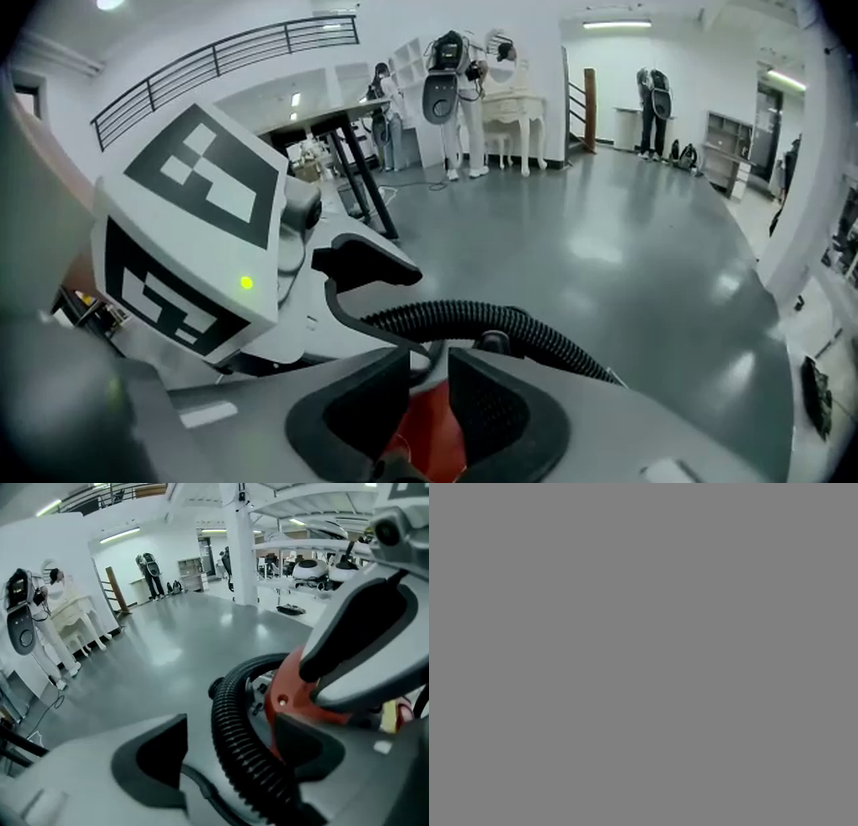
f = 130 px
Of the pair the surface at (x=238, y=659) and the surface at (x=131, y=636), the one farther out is the surface at (x=131, y=636).
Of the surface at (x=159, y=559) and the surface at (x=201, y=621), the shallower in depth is the surface at (x=201, y=621).
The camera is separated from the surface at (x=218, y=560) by 6.23 m.
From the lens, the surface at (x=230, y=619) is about 1.40 m away.
